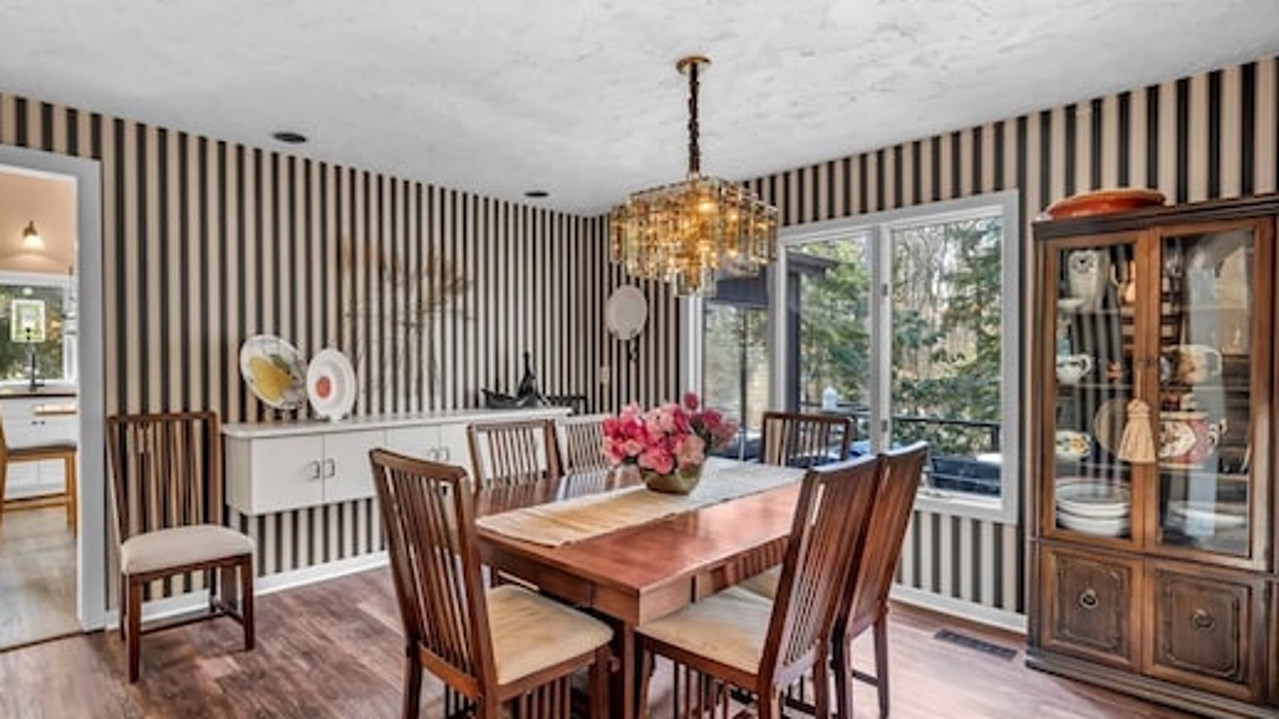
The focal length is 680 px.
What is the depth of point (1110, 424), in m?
2.818
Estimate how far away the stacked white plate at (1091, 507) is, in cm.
282.8
